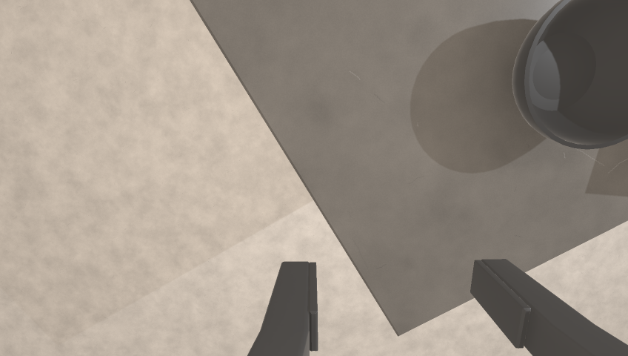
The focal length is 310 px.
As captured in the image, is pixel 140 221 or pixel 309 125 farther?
pixel 140 221

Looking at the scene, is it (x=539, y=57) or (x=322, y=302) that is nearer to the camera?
(x=539, y=57)

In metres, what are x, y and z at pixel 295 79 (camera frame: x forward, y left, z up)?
(0.230, 0.014, 0.073)

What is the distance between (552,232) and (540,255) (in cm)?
2.3

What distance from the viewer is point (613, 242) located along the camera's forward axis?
3.498 ft

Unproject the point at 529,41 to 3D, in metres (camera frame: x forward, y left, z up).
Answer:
(0.194, -0.136, 0.086)

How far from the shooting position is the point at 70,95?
0.89 m

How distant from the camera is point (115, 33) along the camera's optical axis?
853mm

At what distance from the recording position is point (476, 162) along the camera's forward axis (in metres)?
0.25

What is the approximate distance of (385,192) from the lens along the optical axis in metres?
0.25

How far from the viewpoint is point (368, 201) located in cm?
25.5

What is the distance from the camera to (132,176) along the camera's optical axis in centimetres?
95.4

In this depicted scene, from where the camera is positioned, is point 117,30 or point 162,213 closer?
point 117,30

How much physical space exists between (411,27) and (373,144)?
0.09 metres

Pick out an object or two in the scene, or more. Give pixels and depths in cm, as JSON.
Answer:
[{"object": "bowl", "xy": [576, 74], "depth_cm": 23.1}]

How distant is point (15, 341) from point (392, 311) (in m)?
1.46

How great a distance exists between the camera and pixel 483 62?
0.23 meters

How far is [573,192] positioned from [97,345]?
1.43 m
